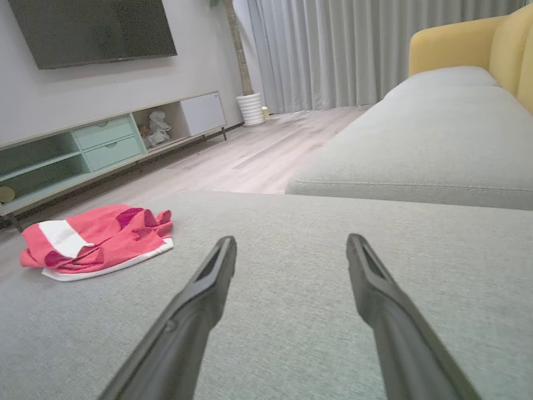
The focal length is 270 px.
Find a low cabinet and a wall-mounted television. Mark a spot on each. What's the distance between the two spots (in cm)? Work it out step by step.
Low cabinet: at (70, 150), depth ≈ 179.4 cm
Wall-mounted television: at (93, 28), depth ≈ 194.0 cm
Difference in the image plane ≈ 95.2 cm
Depth difference = 194.0 − 179.4 = 14.6 cm
Straight-line distance = √(difference in the image plane² + depth difference²) = √(95.2² + 14.6²) = 96.3 cm
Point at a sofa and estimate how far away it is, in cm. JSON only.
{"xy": [448, 160], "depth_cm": 49.8}
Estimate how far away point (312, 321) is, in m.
0.202
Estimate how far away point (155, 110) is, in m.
2.472
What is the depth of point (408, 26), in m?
2.876
